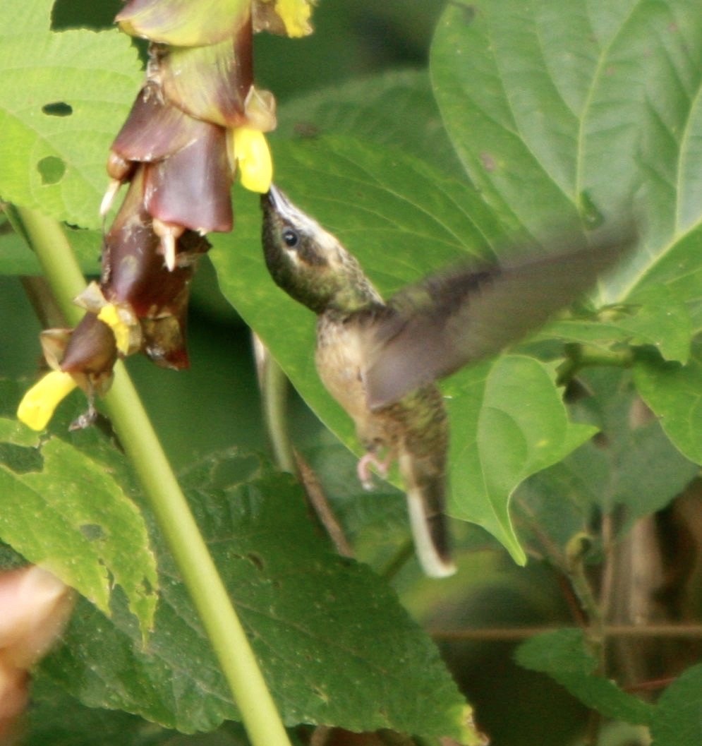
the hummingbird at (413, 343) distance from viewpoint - 16.2 inches
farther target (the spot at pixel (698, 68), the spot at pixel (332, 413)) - the spot at pixel (698, 68)
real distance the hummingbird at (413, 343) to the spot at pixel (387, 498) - 5.6 inches
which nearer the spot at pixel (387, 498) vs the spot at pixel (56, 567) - the spot at pixel (56, 567)
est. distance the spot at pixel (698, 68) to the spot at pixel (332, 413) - 6.5 inches
